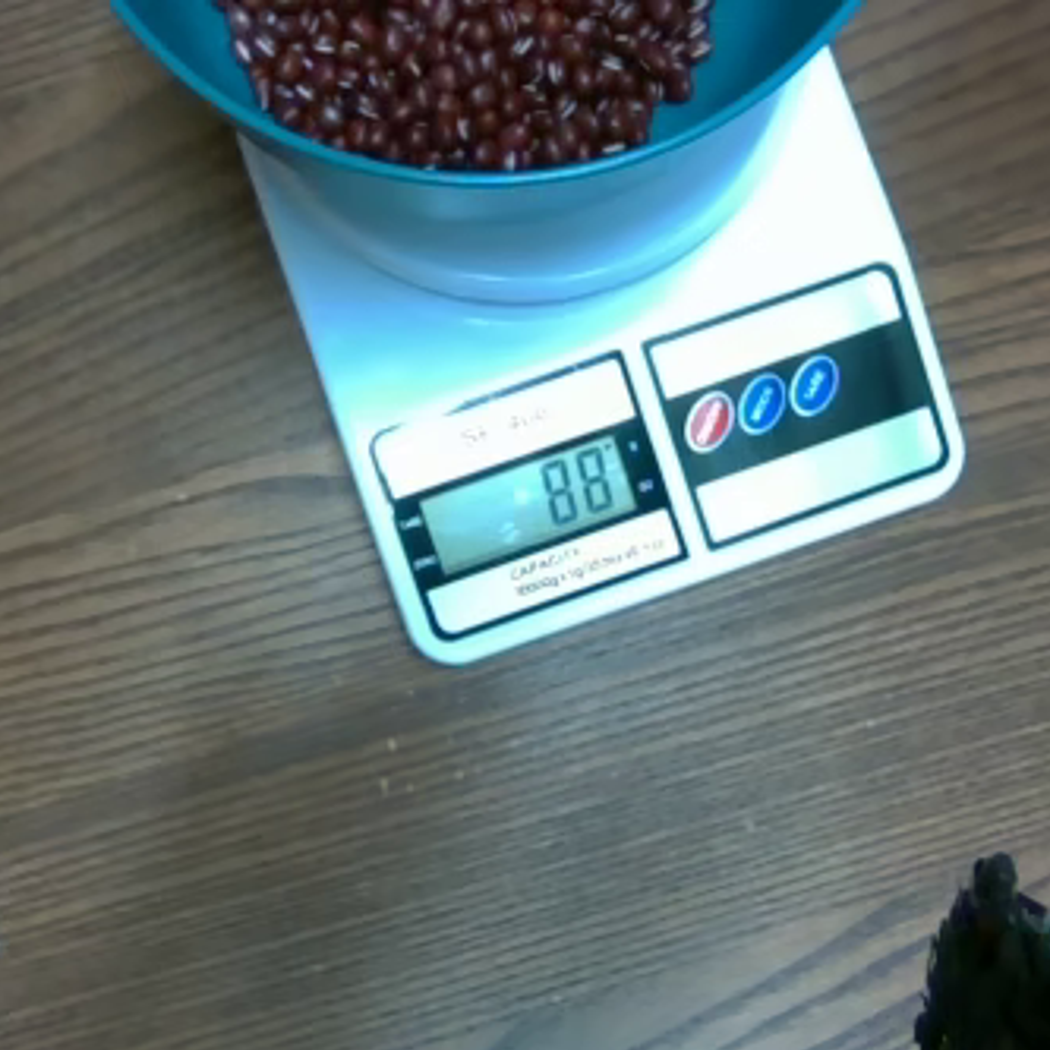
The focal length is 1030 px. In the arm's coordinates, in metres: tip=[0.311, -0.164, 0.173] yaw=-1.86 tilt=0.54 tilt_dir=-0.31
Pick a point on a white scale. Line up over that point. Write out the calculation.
White scale: pixel (647, 430)
Where the gripper would land: (452, 757)
Offset right in the image: about 0.048 m
Offset up in the image: about 0.084 m
Image right, in the arm's axes = (cos(yaw), sin(yaw)) = (cos(-1.86), sin(-1.86)) = (-0.285, -0.958)
Image up, in the arm's axes = (-sin(yaw), cos(yaw)) = (0.958, -0.285)
Move = offset right * image right + offset up * image up = 0.048 * (-0.285, -0.958) + 0.084 * (0.958, -0.285) = (0.067, -0.070) m
Goal = tip + move = (0.311, -0.164) + (0.067, -0.070) = (0.378, -0.234) m
Length of the move = sqrt(0.067^2 + (-0.070)^2) = 0.097 m
Already lined up (within 0.02 m)? 0.097 >= 0.02, so no
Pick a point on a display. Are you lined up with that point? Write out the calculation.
Display: pixel (559, 493)
Where the gripper would land: (452, 757)
Offset right in the image: about 0.026 m
Offset up in the image: about 0.068 m
Image right, in the arm's axes = (cos(yaw), sin(yaw)) = (cos(-1.86), sin(-1.86)) = (-0.285, -0.958)
Image up, in the arm's axes = (-sin(yaw), cos(yaw)) = (0.958, -0.285)
Move = offset right * image right + offset up * image up = 0.026 * (-0.285, -0.958) + 0.068 * (0.958, -0.285) = (0.058, -0.044) m
Goal = tip + move = (0.311, -0.164) + (0.058, -0.044) = (0.369, -0.208) m
Length of the move = sqrt(0.058^2 + (-0.044)^2) = 0.073 m
Lined up (within 0.02 m)? 0.073 >= 0.02, so no
